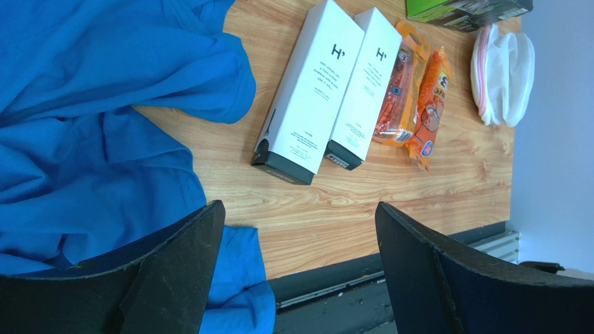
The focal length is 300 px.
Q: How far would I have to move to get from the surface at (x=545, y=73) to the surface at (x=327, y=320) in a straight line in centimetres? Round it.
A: roughly 73 cm
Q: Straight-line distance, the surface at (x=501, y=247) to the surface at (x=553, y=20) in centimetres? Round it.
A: ~52 cm
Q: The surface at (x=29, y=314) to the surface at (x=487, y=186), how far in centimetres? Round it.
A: Close to 71 cm.
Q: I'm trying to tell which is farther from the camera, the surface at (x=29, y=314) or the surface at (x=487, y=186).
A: the surface at (x=487, y=186)
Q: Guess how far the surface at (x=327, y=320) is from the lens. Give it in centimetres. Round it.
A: Close to 35 cm.
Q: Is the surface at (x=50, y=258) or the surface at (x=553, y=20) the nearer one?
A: The surface at (x=50, y=258) is closer.
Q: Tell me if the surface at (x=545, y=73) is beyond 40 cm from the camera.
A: yep
